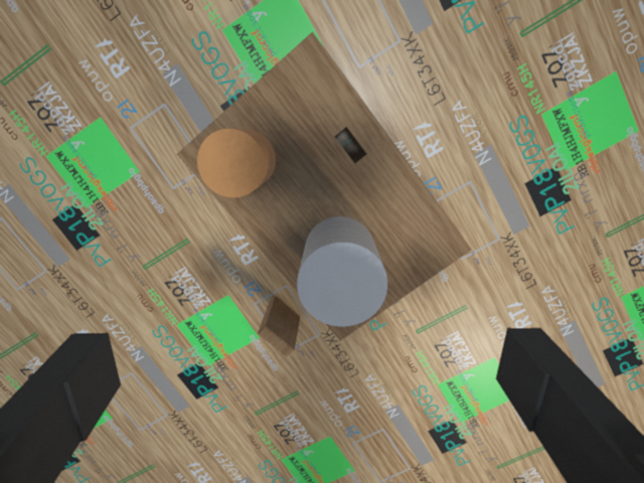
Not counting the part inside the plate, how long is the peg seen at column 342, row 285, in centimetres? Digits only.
6.4
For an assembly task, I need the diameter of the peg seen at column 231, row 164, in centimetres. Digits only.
3.7
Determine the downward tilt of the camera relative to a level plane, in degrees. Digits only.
74
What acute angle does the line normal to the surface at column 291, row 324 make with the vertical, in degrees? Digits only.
90
